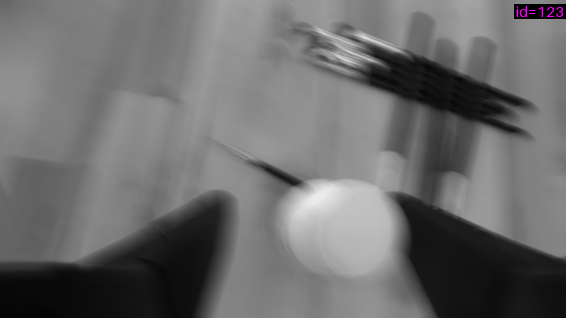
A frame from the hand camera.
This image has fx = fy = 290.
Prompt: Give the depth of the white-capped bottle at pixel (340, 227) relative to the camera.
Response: 77 millimeters

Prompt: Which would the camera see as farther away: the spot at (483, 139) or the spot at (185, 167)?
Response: the spot at (483, 139)

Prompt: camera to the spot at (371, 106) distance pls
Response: 197 millimeters

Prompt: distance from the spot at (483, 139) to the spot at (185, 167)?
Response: 206 millimeters

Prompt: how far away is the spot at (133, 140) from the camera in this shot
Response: 172 millimeters

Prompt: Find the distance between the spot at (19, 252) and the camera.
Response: 152 millimeters

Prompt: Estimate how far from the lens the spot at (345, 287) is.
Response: 170 millimeters

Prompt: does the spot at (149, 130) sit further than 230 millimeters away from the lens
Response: no

